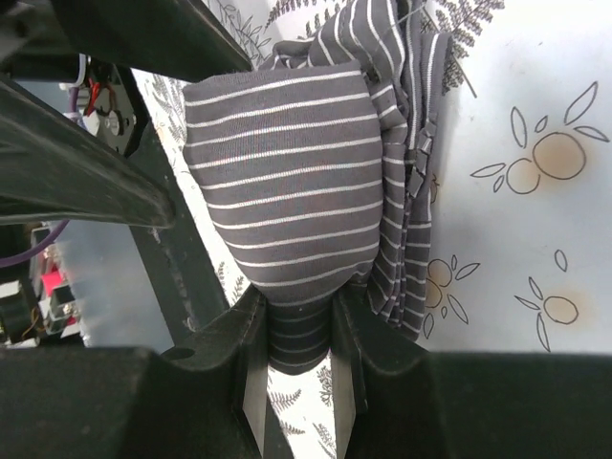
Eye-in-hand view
- Find the distance between the spot at <261, 115> and the camera. Use m. Leave out the unit.
= 0.098
- Camera distance of the spot at <219, 249> (m)? Leave out the unit.
= 0.235
- So how far away from us is the spot at <109, 84> in this picture (m)? Leave out the unit.
= 0.291
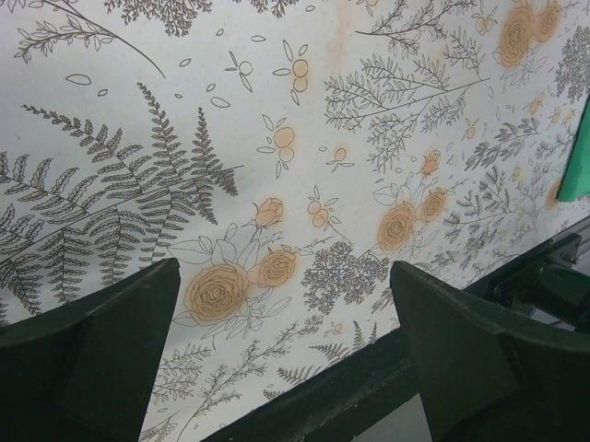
- Find the distance between the spot at <34, 183> and the camera. Use m. Leave out the unit.
= 0.146
- Camera distance of the spot at <64, 129> (m)? Leave out the unit.
= 0.145
- So how far away from us is the spot at <47, 182> in this picture (m)? Leave out the unit.
= 0.149
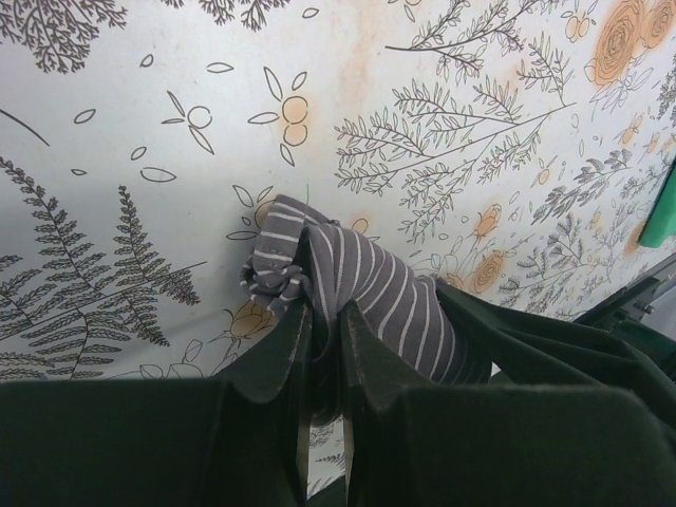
- Find the distance between the spot at <293, 130> and the camera. Use m. Leave out the unit.
= 0.138
- Camera distance of the spot at <549, 70> (m)? Leave out the unit.
= 0.198
- So how far away from us is the spot at <342, 47> in this picture (m)? Leave out the unit.
= 0.135
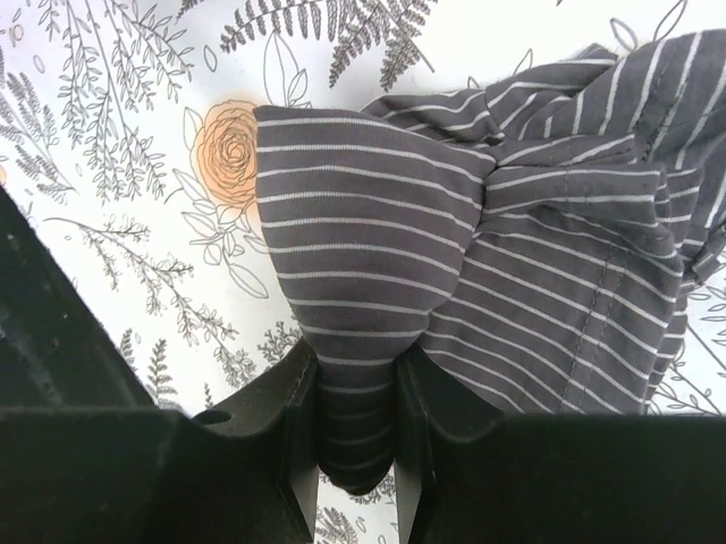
- Find the distance between the spot at <100, 325> and the camera. Use m. Leave out the unit.
= 0.213
- Camera distance of the spot at <607, 92> (m)? Leave out the unit.
= 0.109
- So how far away from us is the spot at <49, 24> in this picture (m)? Leave out the unit.
= 0.185
